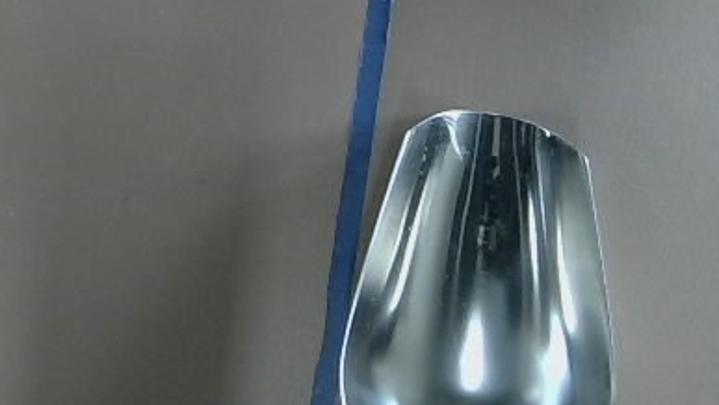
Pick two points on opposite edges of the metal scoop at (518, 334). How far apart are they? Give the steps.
True size ≈ 9.8 cm
Edge pixels: (352, 304), (610, 352)
Apparent size = sqrt((610 - 352)^2 + (352 - 304)^2) = 262 px
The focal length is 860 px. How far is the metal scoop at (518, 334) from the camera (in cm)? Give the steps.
Distance from the camera = focal length * true size / apparent size = 860 * 9.8 / 262 = 32.2 cm
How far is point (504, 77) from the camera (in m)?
0.351
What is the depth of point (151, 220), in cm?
35.9
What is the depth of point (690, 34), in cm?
34.7
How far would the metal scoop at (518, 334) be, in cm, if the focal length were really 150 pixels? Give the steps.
Distance from the camera = focal length * true size / apparent size = 150 * 9.8 / 262 = 5.6 cm
